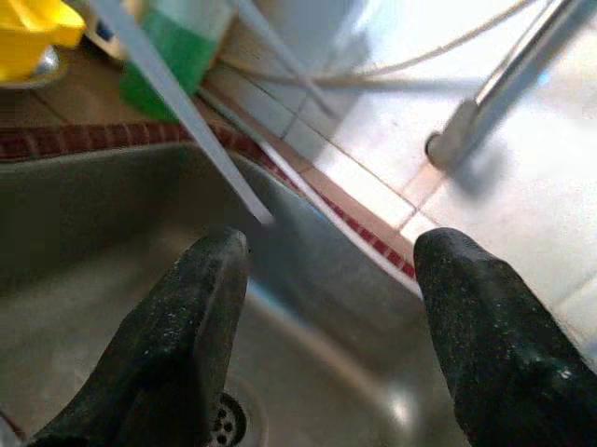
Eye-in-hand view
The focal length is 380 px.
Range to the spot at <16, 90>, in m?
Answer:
0.238 m
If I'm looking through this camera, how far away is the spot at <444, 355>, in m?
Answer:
0.079 m
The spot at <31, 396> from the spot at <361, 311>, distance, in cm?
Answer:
29.8 cm
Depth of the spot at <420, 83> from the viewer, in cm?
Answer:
41.0 cm
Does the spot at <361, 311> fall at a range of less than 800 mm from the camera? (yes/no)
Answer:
yes
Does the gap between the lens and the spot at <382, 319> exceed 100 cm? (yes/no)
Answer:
no
